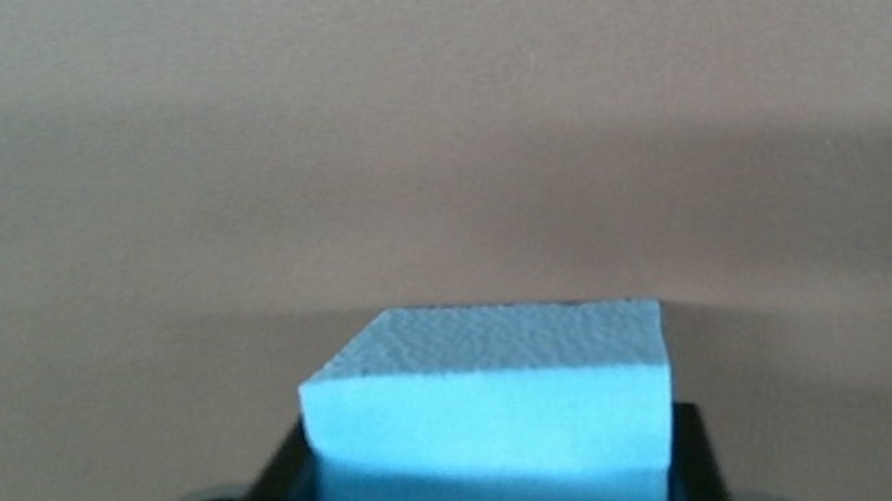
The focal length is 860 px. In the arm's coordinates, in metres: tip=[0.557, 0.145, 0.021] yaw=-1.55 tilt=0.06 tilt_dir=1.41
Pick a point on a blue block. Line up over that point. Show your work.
Blue block: pixel (489, 440)
Spot straight below the gripper: (510, 444)
Gap right in the picture ≈ 0.000 m
Gap up in the picture ≈ 0.015 m
Picture right, in the arm's axes = (cos(yaw), sin(yaw)) = (cos(-1.55), sin(-1.55)) = (0.021, -1.000)
Picture up, in the arm's axes = (-sin(yaw), cos(yaw)) = (1.000, 0.021)
Move = gap right × picture right + gap up × picture up = 0.000 × (0.021, -1.000) + 0.015 × (1.000, 0.021) = (0.015, 0.000) m
Goal = tip + move = (0.557, 0.145) + (0.015, 0.000) = (0.572, 0.145) m
Distance to move = √(0.015² + 0.000²) = 0.015 m
Lined up before moving (within 0.02 m)? 0.015 < 0.02, so yes
